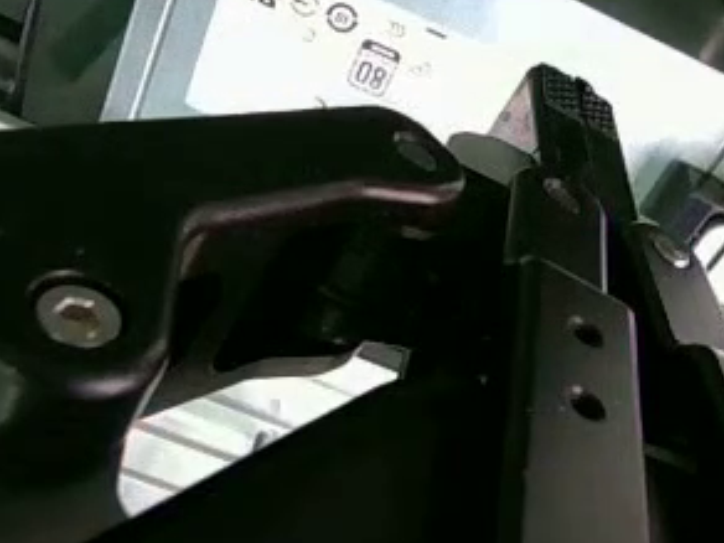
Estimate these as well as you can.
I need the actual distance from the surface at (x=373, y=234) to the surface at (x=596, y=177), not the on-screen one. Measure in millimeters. Around 40 mm.
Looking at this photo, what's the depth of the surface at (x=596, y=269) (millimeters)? Around 109 mm.
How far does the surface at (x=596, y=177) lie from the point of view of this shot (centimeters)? Around 13 cm.
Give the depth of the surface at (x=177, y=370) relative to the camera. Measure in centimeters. Around 10 cm.
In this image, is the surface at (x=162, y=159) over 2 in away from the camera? Yes.
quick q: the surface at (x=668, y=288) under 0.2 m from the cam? Yes.
